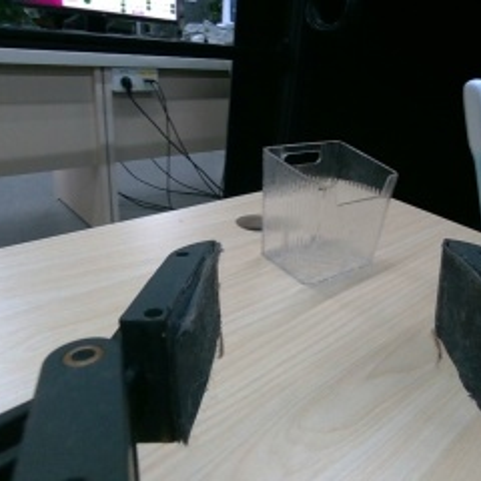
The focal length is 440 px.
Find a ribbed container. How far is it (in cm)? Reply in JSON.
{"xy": [329, 209], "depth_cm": 38.6}
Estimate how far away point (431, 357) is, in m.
0.352
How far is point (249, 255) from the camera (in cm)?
46.7
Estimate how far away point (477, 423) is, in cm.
29.5
